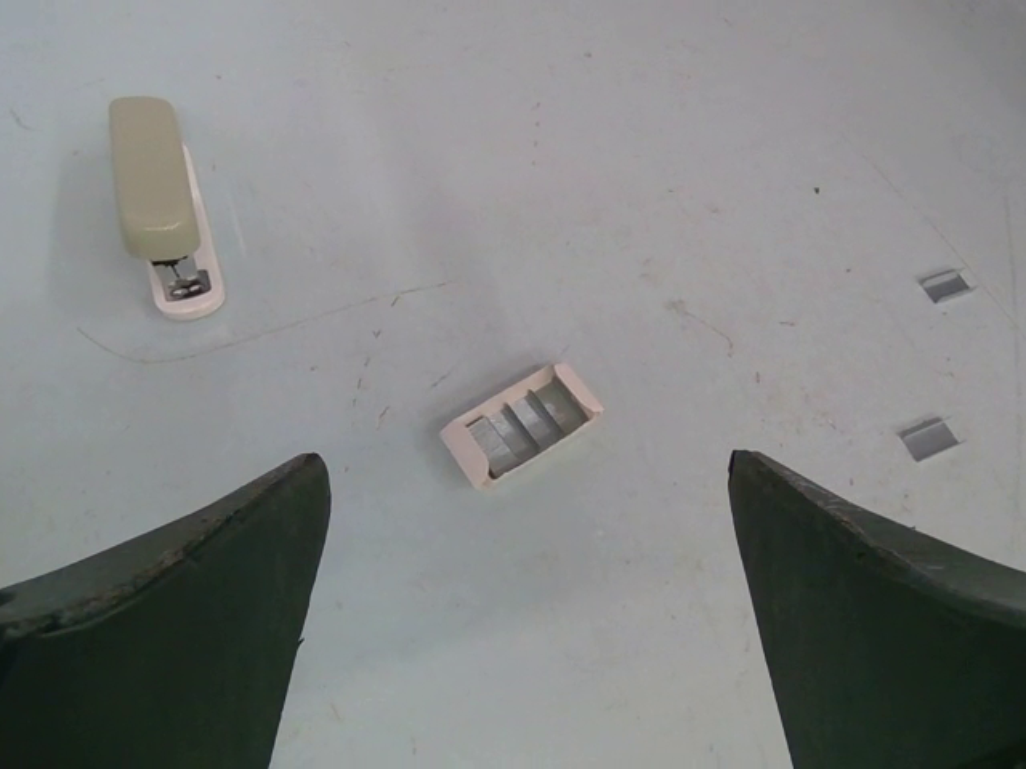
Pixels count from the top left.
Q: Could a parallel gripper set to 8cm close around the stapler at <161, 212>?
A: yes
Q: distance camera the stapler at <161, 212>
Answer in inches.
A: 11
